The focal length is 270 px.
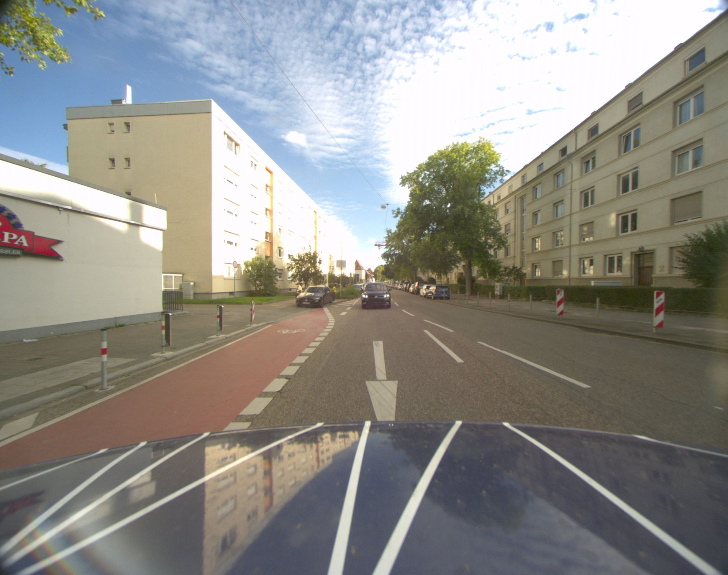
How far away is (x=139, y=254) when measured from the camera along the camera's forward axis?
9.72 m

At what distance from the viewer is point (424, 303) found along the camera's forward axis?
21480 millimetres

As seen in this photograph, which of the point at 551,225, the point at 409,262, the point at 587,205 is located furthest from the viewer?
the point at 409,262

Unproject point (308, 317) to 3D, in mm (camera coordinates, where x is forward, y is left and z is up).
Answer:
(13931, 2845, -1561)

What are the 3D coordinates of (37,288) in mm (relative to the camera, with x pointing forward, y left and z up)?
(7042, 8375, -31)

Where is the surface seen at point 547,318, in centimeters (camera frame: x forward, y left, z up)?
(1052, -728, -123)

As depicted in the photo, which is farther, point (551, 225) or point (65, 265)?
point (551, 225)

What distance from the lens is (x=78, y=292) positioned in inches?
312

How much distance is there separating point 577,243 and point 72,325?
32864 millimetres

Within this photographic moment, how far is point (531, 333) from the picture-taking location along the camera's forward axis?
8822mm

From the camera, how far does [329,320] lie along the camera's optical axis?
12.6 m

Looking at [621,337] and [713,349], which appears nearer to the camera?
[713,349]

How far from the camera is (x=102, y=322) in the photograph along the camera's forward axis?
8.56 meters

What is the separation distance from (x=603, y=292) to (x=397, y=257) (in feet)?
183

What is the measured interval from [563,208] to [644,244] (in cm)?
1007

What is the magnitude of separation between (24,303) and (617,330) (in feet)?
55.1

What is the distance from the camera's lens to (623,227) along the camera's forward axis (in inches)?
798

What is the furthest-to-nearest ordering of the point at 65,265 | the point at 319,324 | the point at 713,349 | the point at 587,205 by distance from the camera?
the point at 587,205
the point at 319,324
the point at 65,265
the point at 713,349

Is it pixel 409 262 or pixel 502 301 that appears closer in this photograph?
pixel 502 301

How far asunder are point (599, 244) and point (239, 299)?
29.8m

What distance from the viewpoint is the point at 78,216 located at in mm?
7823

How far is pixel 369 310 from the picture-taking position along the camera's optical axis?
670 inches

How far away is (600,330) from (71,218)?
16460 millimetres
